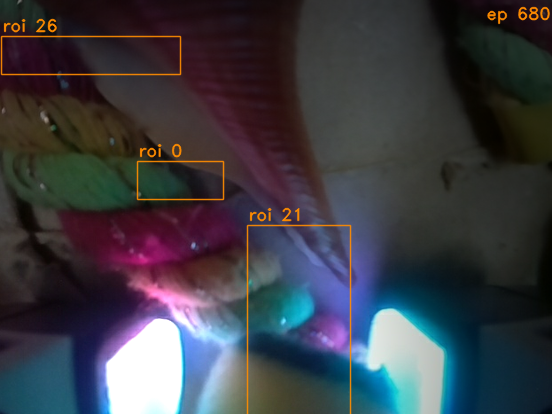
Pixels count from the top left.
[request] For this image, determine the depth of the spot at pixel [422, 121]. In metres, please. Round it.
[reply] 0.06 m
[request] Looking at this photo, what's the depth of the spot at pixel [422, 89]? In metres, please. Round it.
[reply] 0.06 m
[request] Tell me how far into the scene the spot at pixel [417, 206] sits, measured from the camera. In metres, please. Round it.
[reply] 0.06 m
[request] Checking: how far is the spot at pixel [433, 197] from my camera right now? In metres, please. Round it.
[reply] 0.06 m
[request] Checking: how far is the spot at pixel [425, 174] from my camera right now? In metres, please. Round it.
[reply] 0.06 m
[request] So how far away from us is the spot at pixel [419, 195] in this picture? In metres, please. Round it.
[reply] 0.06 m
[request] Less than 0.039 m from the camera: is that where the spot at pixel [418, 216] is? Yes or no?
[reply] no
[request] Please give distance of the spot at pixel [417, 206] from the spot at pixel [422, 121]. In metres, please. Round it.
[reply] 0.02 m
